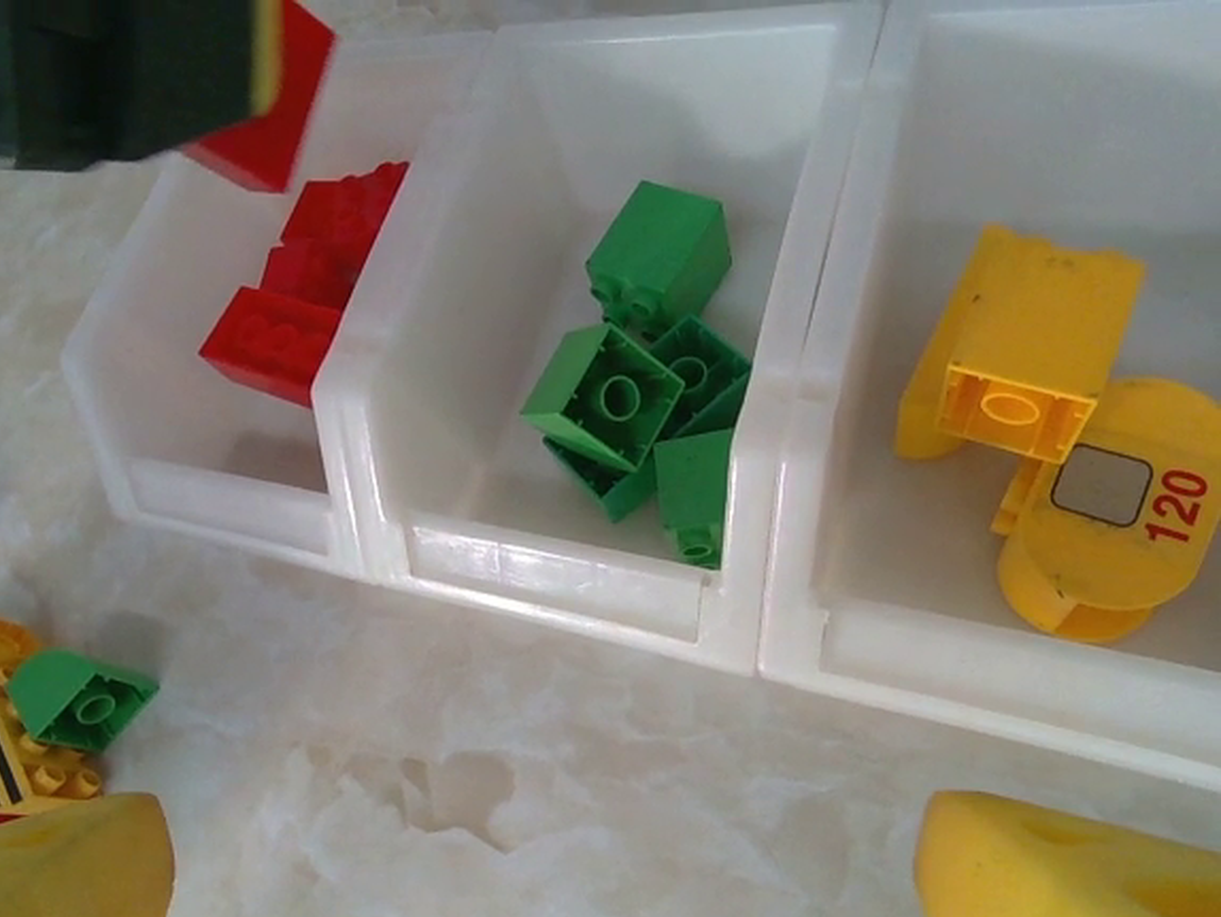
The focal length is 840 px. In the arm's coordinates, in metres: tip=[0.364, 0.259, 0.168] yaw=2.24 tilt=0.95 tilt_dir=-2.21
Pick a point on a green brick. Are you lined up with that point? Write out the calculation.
Green brick: at (660, 260)
Spot straight below the gripper: (739, 887)
Gap right in the picture ≈ 0.001 m
Gap up in the picture ≈ 0.185 m
Picture right, in the arm's axes = (cos(yaw), sin(yaw)) = (cos(2.24), sin(2.24)) = (-0.620, 0.784)
Picture up, in the arm's axes = (-sin(yaw), cos(yaw)) = (-0.784, -0.620)
Move = gap right × picture right + gap up × picture up = 0.001 × (-0.620, 0.784) + 0.185 × (-0.784, -0.620) = (-0.146, -0.114) m
Goal = tip + move = (0.364, 0.259) + (-0.146, -0.114) = (0.218, 0.145) m
Length of the move = √((-0.146)² + (-0.114)²) = 0.185 m
Lined up (within 0.02 m)? 0.185 ≥ 0.02, so no
